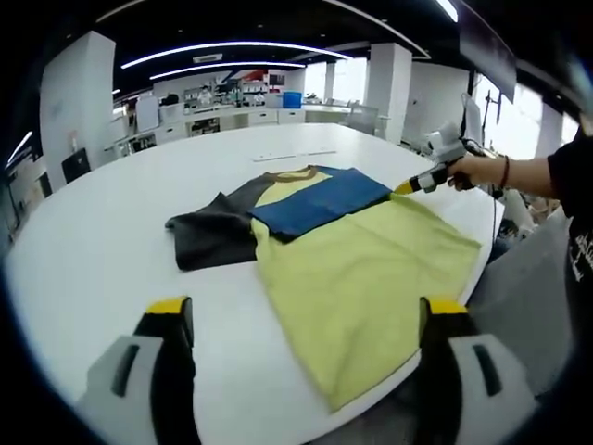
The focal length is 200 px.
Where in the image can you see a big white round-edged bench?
(103, 233)

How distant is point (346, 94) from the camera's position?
183.69 inches

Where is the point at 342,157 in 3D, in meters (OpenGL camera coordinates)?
(0.128, 0.206, -0.620)

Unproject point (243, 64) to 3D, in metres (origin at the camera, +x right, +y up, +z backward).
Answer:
(-1.941, 4.938, -4.570)

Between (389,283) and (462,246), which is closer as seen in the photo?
(389,283)

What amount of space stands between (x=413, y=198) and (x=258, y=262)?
38.4 centimetres

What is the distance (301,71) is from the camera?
5307mm

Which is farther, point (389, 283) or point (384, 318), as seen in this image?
point (389, 283)

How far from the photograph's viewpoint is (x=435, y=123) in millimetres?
3384

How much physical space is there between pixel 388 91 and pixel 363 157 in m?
3.85

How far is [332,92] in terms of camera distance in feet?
16.64

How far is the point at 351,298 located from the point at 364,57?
5.79 m

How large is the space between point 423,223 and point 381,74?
4416mm

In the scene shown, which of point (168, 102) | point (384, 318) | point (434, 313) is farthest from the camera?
point (168, 102)

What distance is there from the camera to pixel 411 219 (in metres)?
0.34

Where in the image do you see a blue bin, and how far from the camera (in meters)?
(292,98), 2.325 meters

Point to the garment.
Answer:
(357, 268)

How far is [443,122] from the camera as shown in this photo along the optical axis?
3204 millimetres

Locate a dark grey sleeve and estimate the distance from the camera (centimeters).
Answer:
(211, 238), 26.2 centimeters

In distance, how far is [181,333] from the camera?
6.4 cm

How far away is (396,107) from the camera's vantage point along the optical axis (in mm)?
3380
